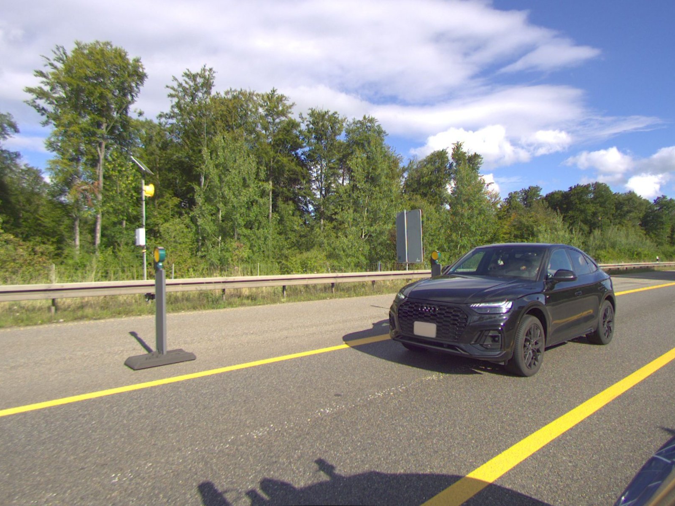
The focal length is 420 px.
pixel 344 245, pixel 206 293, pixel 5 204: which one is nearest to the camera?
pixel 206 293

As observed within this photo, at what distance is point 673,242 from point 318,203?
217 feet

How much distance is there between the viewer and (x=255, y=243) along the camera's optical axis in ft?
82.6

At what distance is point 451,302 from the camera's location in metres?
5.17

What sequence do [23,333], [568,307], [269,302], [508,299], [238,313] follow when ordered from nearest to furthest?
[508,299], [568,307], [23,333], [238,313], [269,302]

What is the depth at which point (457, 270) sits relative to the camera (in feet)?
22.6

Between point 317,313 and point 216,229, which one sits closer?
point 317,313

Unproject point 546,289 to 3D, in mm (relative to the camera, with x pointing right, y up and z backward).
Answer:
(2686, -447, -5450)

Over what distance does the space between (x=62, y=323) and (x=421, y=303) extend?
6.99 m

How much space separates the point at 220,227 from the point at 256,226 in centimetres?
256

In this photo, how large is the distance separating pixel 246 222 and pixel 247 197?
6.29ft

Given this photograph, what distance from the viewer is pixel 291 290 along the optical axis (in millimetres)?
13607

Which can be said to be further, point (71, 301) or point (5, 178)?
point (5, 178)

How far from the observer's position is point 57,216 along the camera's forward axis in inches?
2053

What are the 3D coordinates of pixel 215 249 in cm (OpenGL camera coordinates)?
(-694, 19, -2373)

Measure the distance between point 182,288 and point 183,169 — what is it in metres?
52.0

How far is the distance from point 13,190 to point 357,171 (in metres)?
59.7

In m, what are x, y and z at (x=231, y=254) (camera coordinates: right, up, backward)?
(-6.36, -0.06, -24.99)

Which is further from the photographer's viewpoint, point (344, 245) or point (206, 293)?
point (344, 245)

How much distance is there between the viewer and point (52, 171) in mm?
45407

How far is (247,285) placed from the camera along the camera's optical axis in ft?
38.4

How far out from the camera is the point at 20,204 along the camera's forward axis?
68.0 metres

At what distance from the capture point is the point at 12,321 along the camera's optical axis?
26.4 ft
